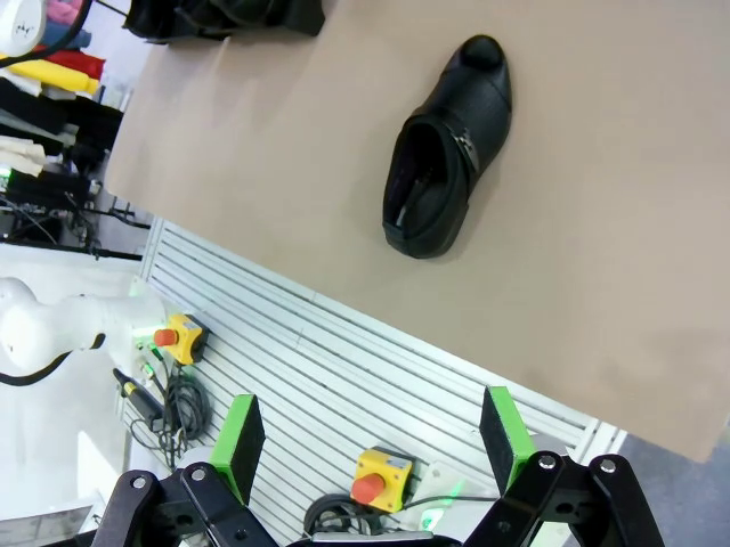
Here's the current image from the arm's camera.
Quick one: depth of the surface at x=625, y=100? about 36.1 cm
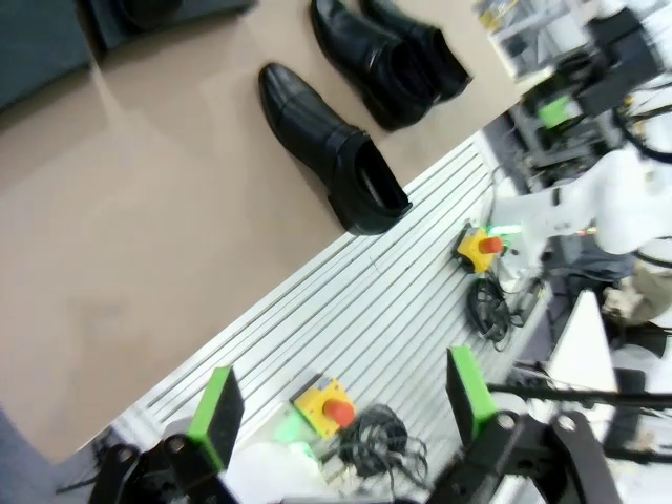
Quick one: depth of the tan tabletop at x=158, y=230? about 39.5 cm
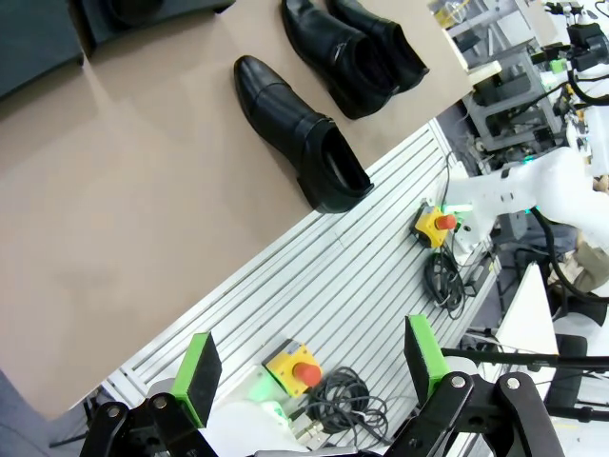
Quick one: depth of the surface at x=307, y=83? about 54.8 cm
